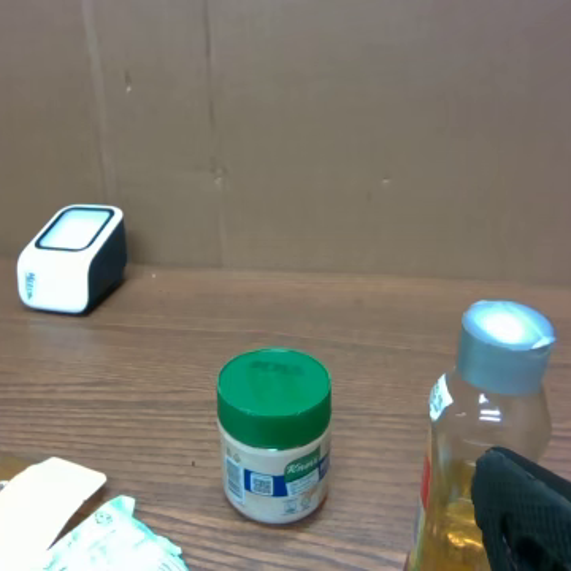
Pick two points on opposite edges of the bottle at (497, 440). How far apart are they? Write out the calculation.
Real size ≈ 4.2 cm
Edge pixels: (431, 432), (544, 447)
Apparent size = √((544 − 431)² + (447 − 432)²) = 114 px
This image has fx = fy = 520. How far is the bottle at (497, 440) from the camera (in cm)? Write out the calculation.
Depth = focal length × real size / apparent size = 520 × 4.2 / 114 = 19.2 cm
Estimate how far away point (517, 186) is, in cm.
54.1
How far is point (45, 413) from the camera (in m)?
0.413
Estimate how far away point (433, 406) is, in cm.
21.2
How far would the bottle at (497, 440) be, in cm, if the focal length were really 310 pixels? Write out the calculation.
Depth = focal length × real size / apparent size = 310 × 4.2 / 114 = 11.4 cm
